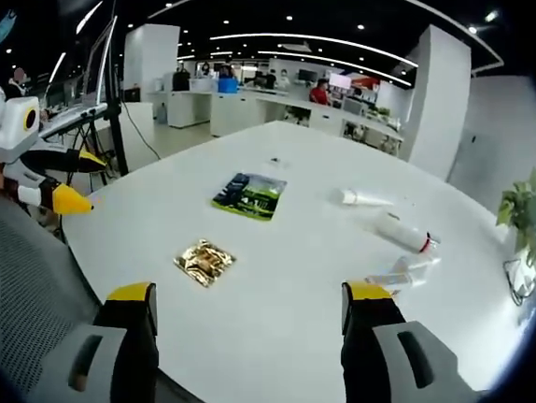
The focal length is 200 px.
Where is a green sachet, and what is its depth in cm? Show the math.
Location: (249, 195)
Opposite edges: (223, 188), (277, 201)
Size in pixels = √((277 − 223)² + (201 − 188)²) = 56 px
True size ≈ 11.6 cm
Depth = focal length × true size / size in pixels = 200 × 11.6 / 56 = 41.4 cm
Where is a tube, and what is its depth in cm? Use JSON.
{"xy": [364, 199], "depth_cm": 40.0}
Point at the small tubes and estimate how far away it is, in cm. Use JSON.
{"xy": [403, 276], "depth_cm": 20.8}
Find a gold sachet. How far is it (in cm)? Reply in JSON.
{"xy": [204, 262], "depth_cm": 25.6}
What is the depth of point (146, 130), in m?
1.774
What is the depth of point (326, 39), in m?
3.428
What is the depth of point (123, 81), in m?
3.642
